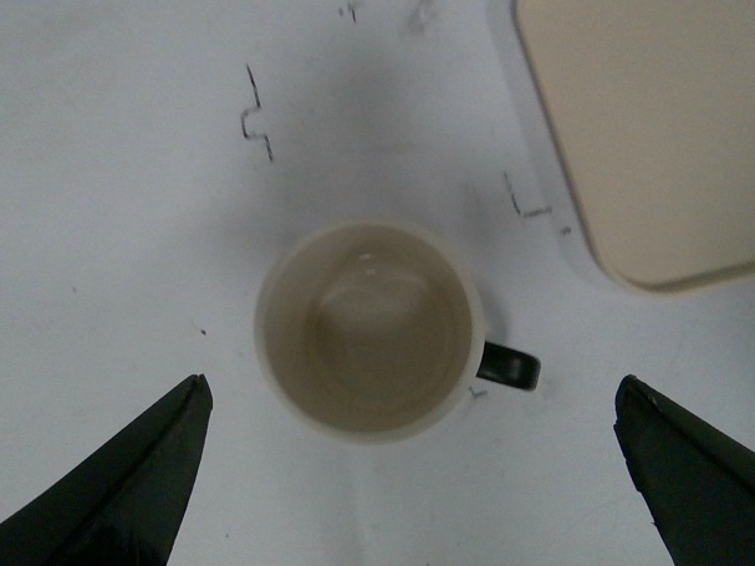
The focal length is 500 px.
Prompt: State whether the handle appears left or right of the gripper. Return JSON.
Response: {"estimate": "right"}

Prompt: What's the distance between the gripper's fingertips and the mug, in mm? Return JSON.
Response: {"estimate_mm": 182}

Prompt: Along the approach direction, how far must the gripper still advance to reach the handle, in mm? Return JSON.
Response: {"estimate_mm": 85}

